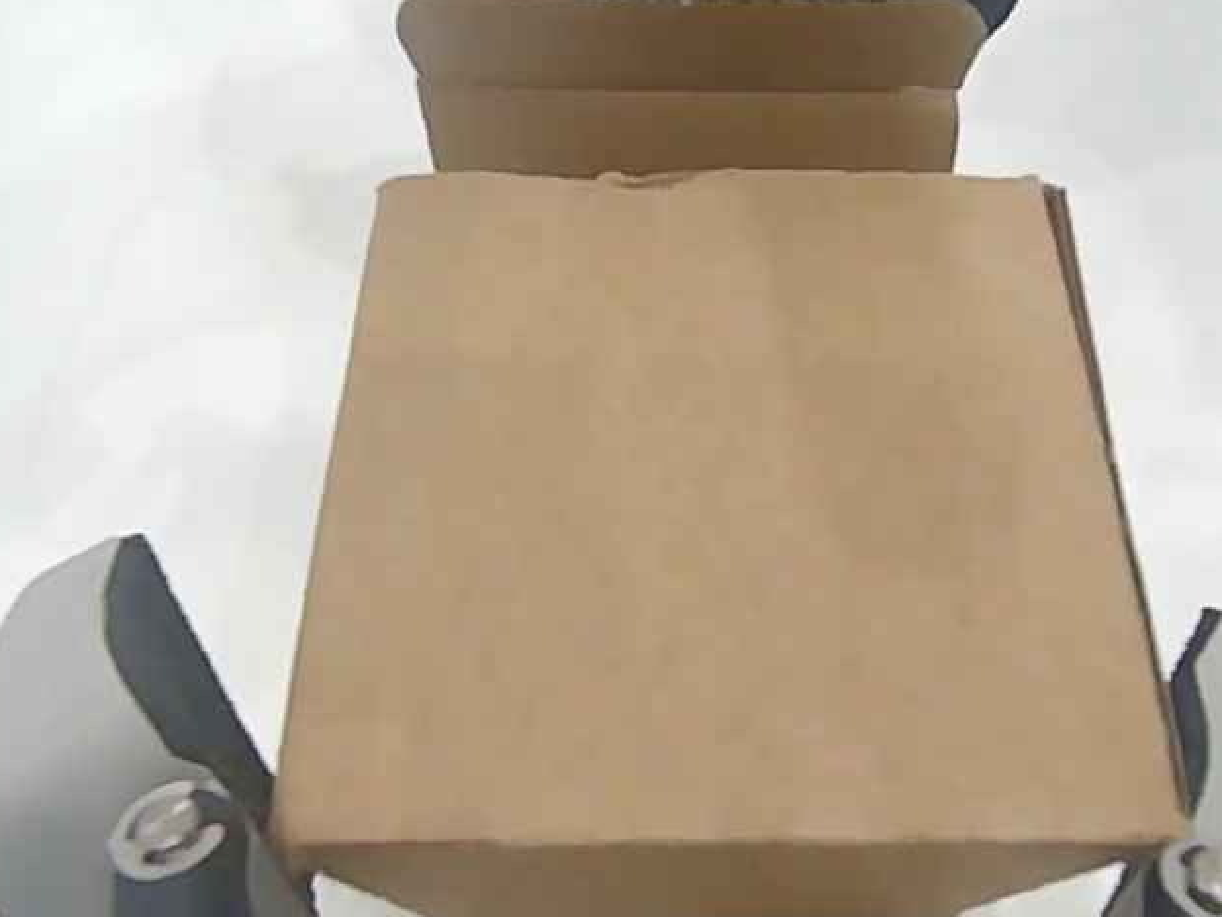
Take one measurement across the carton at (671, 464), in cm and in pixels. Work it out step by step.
True size ≈ 8.3 cm
Edges: (332, 457), (1113, 475)
Size in pixels = √((1113 - 332)² + (475 - 457)²) = 781 px
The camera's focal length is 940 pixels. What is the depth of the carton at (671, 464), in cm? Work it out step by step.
Depth = focal length · true size / size in pixels = 940 · 8.3 / 781 = 10.0 cm
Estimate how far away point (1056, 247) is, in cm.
11.7
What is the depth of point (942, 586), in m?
0.09
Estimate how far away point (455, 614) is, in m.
0.09
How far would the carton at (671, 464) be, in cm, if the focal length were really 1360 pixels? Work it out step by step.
Depth = focal length · true size / size in pixels = 1360 · 8.3 / 781 = 14.5 cm
